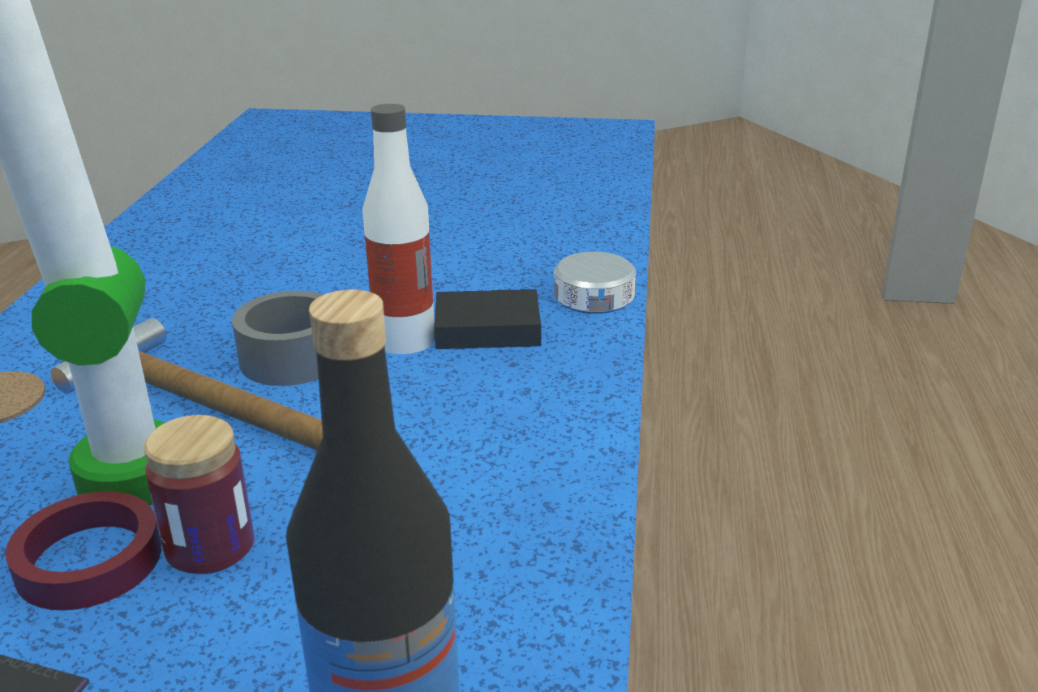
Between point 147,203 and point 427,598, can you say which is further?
point 147,203

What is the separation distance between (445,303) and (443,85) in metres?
2.582

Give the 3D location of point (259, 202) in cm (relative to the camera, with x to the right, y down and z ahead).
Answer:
(-33.5, -18.5, 134.2)

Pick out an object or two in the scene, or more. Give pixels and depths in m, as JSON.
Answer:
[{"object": "box", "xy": [487, 319], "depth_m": 1.002}]

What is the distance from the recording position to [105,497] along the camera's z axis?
76.8cm

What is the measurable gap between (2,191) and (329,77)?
102.1cm

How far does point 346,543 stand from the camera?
44.9 cm

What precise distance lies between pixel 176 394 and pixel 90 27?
238.5 cm

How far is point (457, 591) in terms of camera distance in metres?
0.711

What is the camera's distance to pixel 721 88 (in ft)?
13.081

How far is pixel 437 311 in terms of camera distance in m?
1.018

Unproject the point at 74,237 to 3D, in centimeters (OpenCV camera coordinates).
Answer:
(-29.9, -7.3, 69.9)

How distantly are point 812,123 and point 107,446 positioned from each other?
3356mm

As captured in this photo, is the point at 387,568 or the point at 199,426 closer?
the point at 387,568

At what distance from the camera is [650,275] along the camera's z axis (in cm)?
284.0

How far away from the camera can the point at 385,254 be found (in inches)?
37.26

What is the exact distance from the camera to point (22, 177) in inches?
26.49
